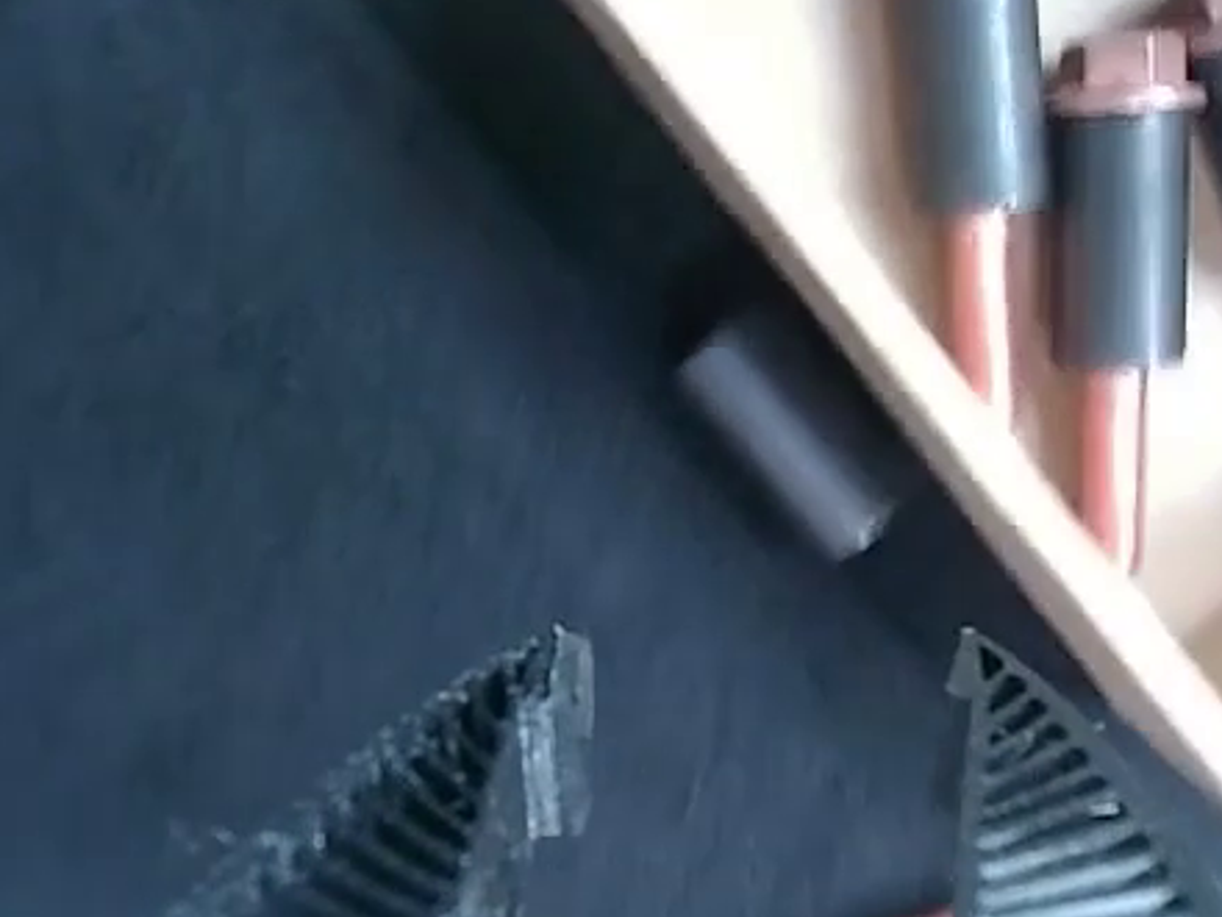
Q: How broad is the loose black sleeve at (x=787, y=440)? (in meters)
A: 0.019 meters
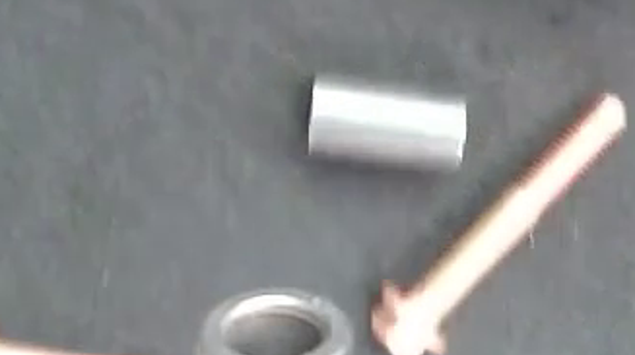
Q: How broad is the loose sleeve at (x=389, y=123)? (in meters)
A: 0.017 meters
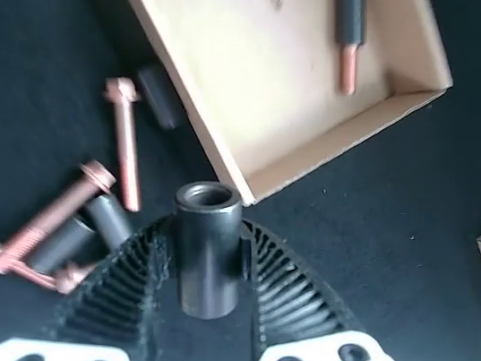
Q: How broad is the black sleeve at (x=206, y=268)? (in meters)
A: 0.019 meters
